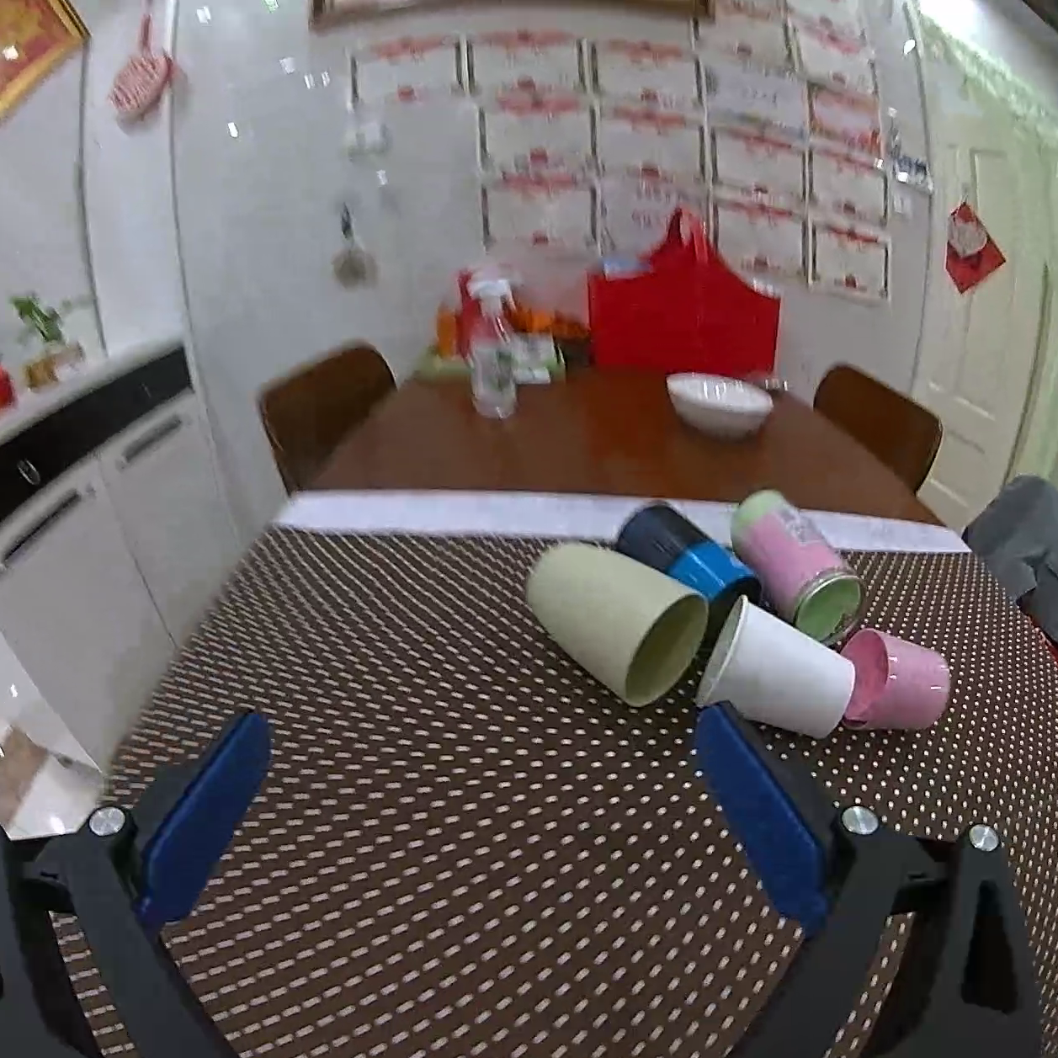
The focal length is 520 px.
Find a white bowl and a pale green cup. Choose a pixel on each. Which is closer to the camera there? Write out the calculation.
White bowl: pixel (721, 419), depth ≈ 66.6 cm
Pale green cup: pixel (633, 624), depth ≈ 28.2 cm
Depths: 28.2 < 66.6
Closer: pale green cup
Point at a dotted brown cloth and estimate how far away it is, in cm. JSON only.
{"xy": [487, 860], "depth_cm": 23.7}
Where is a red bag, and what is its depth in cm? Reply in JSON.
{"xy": [684, 313], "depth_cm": 93.0}
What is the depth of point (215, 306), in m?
1.187
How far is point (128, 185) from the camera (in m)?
0.928
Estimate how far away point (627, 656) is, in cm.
27.8
